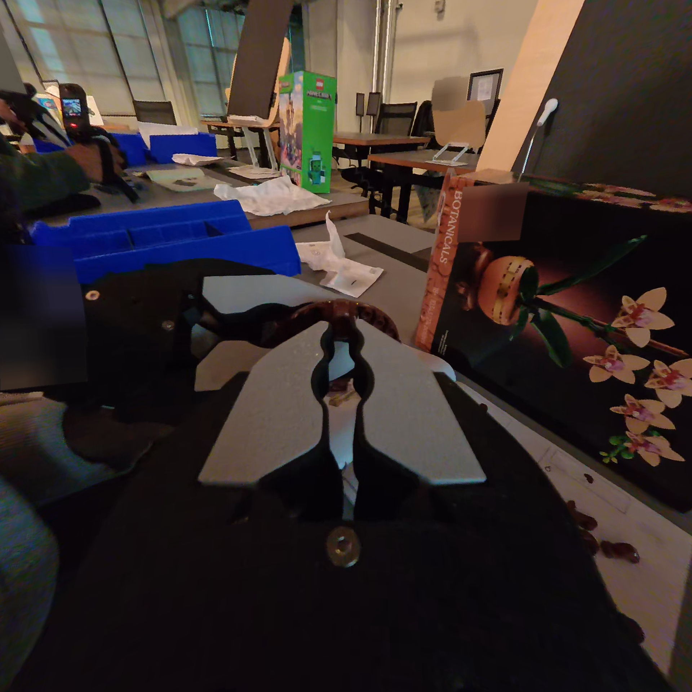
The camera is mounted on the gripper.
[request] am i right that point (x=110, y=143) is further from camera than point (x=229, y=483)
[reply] yes
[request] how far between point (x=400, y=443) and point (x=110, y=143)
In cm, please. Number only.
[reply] 102.4
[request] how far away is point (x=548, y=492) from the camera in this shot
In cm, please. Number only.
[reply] 6.1
